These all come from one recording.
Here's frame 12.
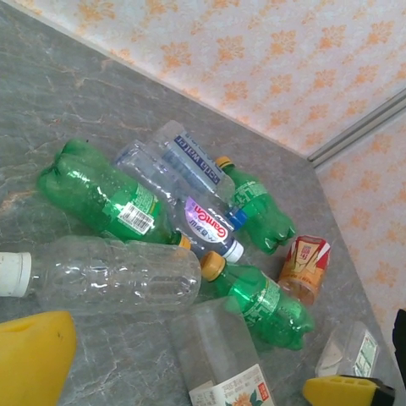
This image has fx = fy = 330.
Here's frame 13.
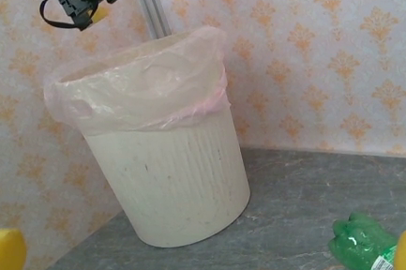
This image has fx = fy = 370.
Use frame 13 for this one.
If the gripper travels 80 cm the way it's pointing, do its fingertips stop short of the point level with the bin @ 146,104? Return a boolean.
False
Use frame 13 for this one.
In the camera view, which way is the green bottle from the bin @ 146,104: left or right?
Right
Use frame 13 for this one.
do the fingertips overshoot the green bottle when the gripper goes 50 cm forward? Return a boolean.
True
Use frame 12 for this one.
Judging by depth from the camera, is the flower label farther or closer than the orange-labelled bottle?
Closer
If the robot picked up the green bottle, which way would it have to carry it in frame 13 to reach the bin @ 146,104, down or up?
Up
